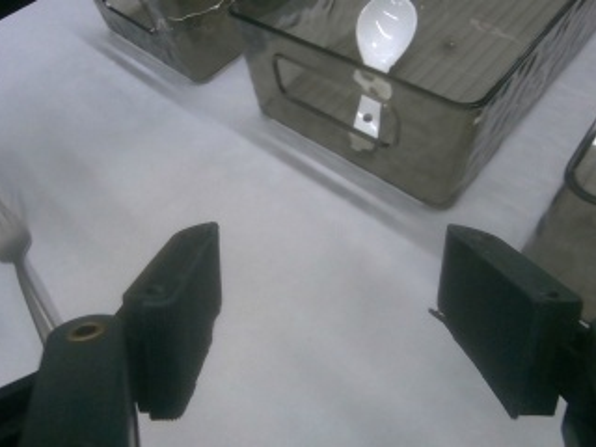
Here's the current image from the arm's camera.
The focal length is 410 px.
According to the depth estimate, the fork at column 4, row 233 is 10.3 inches from the camera.
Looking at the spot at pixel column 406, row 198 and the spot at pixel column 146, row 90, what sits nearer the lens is the spot at pixel column 406, row 198.
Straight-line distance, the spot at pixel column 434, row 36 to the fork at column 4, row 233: 13.1 inches.
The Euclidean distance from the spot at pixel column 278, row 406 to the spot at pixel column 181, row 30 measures 9.7 inches.
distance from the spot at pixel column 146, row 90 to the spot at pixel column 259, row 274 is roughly 7.7 inches
